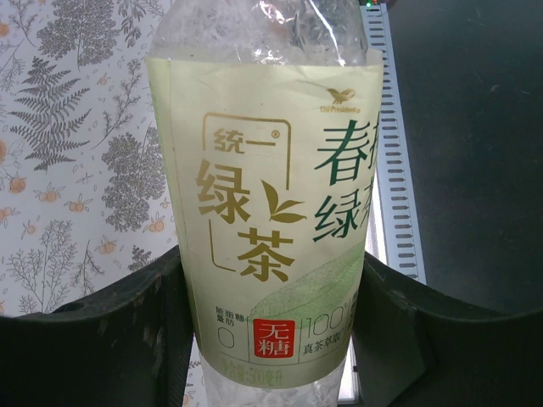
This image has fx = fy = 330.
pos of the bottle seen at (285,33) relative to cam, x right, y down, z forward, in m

0.004, -0.035, 0.067

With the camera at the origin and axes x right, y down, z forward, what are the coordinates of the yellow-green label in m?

0.000, -0.012, 0.070

